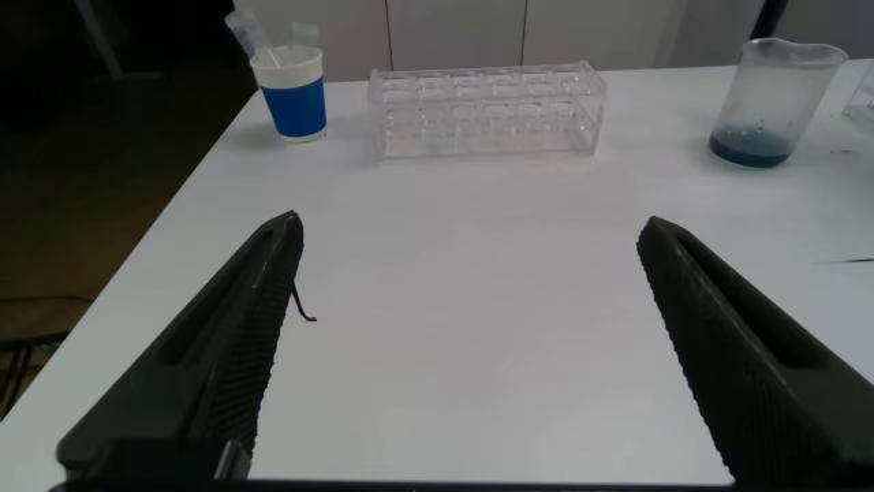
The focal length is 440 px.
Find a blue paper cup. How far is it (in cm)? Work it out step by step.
Pixel: (292, 84)
Edge pixels: (285, 47), (291, 141)
Apparent size = √((291 − 285)² + (141 − 47)²) = 94 px
Real size ≈ 10.6 cm
Distance from the camera = focal length × real size / apparent size = 440 × 10.6 / 94 = 49.6 cm
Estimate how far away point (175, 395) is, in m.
0.067
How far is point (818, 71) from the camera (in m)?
0.372
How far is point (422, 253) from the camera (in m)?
0.365
